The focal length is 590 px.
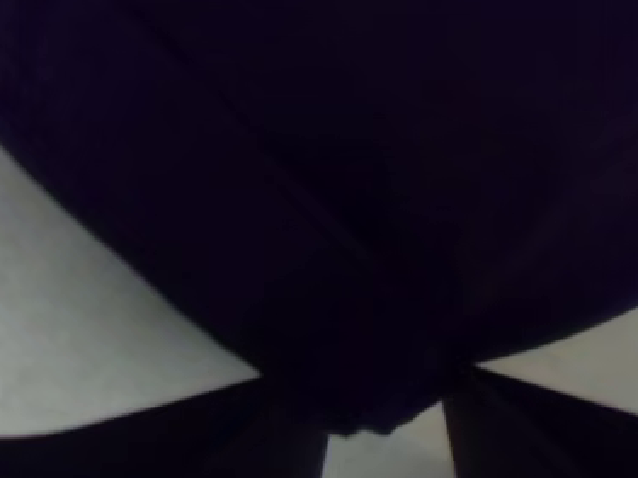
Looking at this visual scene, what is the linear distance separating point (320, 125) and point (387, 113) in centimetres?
1.1

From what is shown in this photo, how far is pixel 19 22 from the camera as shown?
7.5 centimetres

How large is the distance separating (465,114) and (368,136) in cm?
1.7

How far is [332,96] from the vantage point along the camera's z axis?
91 millimetres

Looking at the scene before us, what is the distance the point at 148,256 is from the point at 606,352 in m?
0.107

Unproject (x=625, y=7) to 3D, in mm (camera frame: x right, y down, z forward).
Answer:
(54, -41, 88)

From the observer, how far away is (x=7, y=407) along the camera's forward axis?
0.375 ft

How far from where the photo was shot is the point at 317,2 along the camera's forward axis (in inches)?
3.31

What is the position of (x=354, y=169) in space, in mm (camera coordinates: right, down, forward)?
(6, -12, 97)

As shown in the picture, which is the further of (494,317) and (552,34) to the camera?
(494,317)

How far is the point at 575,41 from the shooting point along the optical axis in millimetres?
90

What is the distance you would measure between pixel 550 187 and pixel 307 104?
0.155ft

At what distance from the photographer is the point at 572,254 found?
10.9cm

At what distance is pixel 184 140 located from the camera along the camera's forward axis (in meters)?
0.088

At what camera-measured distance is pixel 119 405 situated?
0.117 metres

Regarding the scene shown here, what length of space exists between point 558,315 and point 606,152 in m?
0.037

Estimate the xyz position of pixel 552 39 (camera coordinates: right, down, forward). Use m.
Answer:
(0.039, -0.034, 0.090)

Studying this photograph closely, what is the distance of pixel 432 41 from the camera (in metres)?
0.089

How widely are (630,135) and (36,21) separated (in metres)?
0.104
